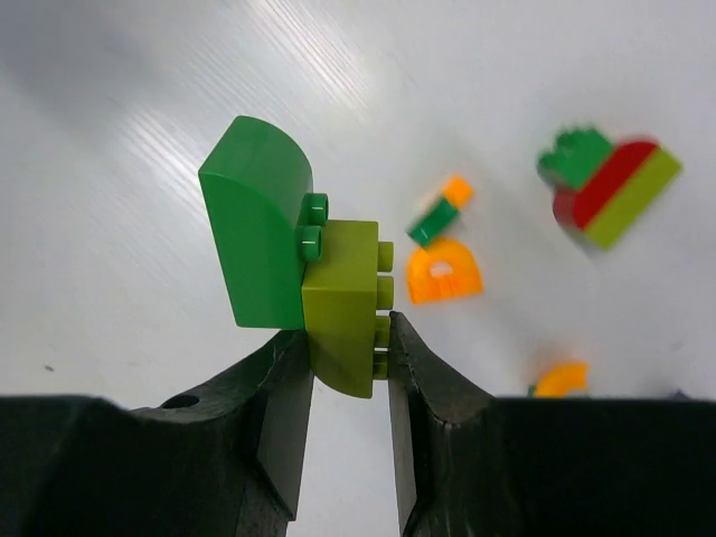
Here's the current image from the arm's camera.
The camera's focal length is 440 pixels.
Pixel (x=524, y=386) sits 31.1 cm from the camera.
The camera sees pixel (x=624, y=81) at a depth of 26.7 cm.
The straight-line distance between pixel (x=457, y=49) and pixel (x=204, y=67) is 15.6 cm.
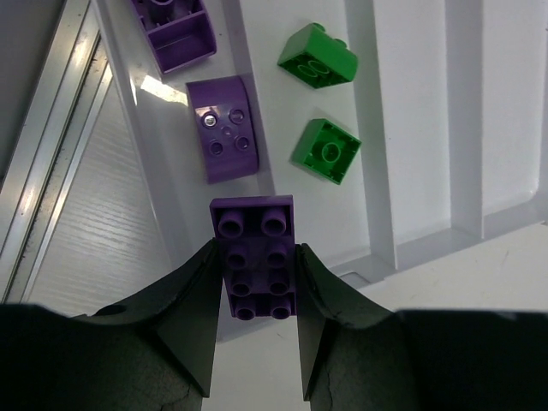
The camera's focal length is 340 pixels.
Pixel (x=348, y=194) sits 25.1 cm from the camera.
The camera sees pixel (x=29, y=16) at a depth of 17.3 cm.
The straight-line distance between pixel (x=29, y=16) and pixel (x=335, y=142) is 18.5 cm.
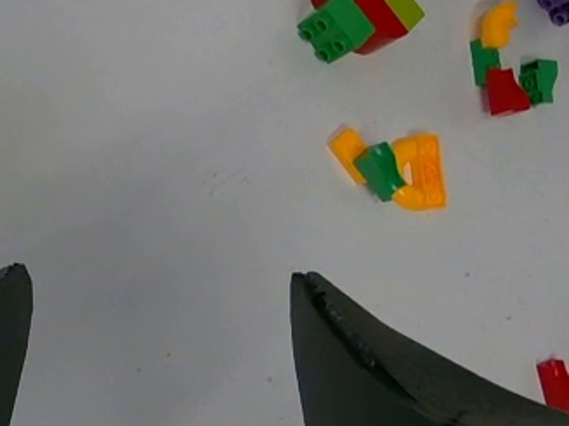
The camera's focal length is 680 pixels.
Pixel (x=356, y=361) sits 9.8 cm from the camera.
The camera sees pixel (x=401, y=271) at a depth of 43.7 cm.
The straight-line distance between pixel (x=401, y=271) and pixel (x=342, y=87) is 12.0 cm.
